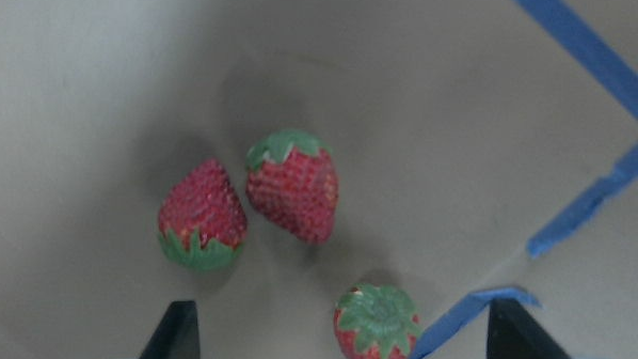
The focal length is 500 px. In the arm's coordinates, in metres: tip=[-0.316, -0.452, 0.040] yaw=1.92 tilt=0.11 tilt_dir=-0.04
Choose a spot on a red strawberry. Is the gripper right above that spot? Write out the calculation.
Red strawberry: at (203, 219)
Spot straight below the gripper: (340, 262)
Gap right in the picture ≈ -0.047 m
Gap up in the picture ≈ 0.027 m
Picture right, in the arm's axes = (cos(yaw), sin(yaw)) = (cos(1.92), sin(1.92)) = (-0.342, 0.940)
Picture up, in the arm's axes = (-sin(yaw), cos(yaw)) = (-0.940, -0.342)
Move = gap right * picture right + gap up * picture up = -0.047 * (-0.342, 0.940) + 0.027 * (-0.940, -0.342) = (-0.009, -0.053) m
Goal = tip + move = (-0.316, -0.452) + (-0.009, -0.053) = (-0.325, -0.505) m
Distance to move = sqrt((-0.009)^2 + (-0.053)^2) = 0.054 m
Lined up (within 0.02 m)? 0.054 >= 0.02, so no
